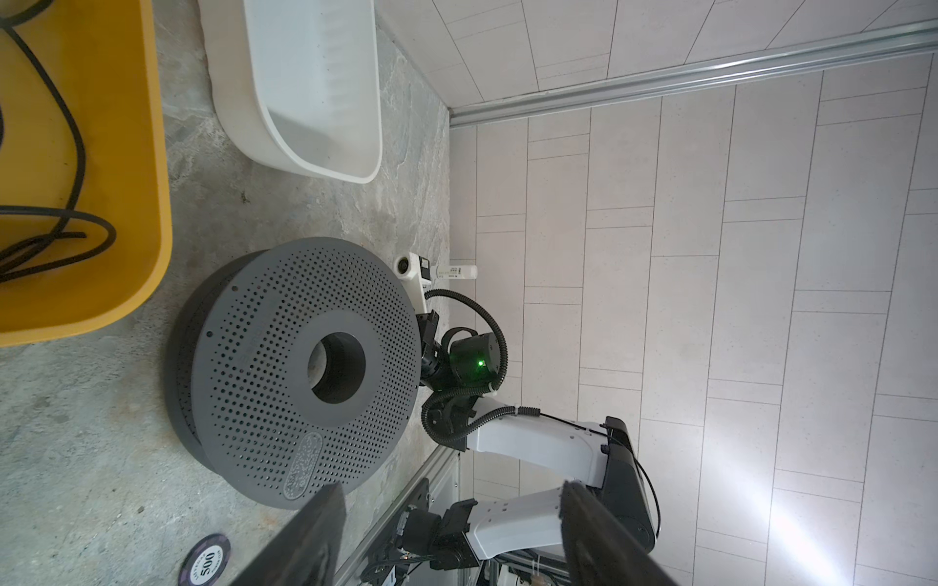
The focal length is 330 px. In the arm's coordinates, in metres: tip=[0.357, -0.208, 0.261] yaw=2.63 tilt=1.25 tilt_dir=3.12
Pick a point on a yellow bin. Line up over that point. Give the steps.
Yellow bin: at (93, 41)
Where the gripper would land: (23, 414)
Offset right in the picture ≈ 0.015 m
Offset up in the picture ≈ 0.192 m
Picture right, in the arm's axes = (cos(yaw), sin(yaw)) = (cos(2.63), sin(2.63)) = (-0.872, 0.490)
Picture up, in the arm's axes = (-sin(yaw), cos(yaw)) = (-0.490, -0.872)
Move = offset right × picture right + offset up × picture up = 0.015 × (-0.872, 0.490) + 0.192 × (-0.490, -0.872) = (-0.107, -0.160) m
Target = tip + move = (0.357, -0.208) + (-0.107, -0.160) = (0.250, -0.368) m
Distance to move = √((-0.107)² + (-0.160)²) = 0.192 m
Already lined up (within 0.02 m)? 0.192 ≥ 0.02, so no
